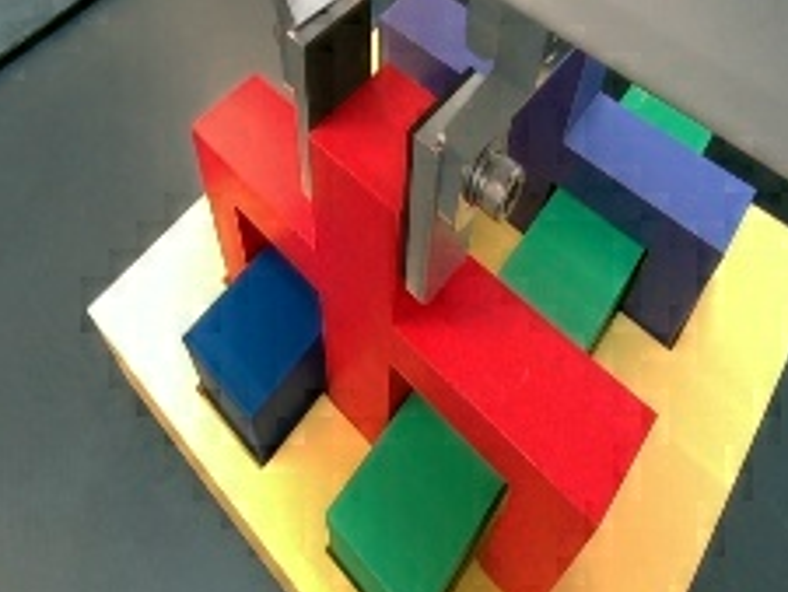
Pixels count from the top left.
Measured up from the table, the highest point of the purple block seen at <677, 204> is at 9.8 centimetres.
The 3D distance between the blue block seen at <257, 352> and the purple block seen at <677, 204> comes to 15.4 centimetres.
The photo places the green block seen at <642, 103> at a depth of 23.7 centimetres.
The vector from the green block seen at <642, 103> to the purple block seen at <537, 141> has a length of 5.9 centimetres.
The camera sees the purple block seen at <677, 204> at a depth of 19.2 centimetres.
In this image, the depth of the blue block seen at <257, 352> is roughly 19.2 centimetres.
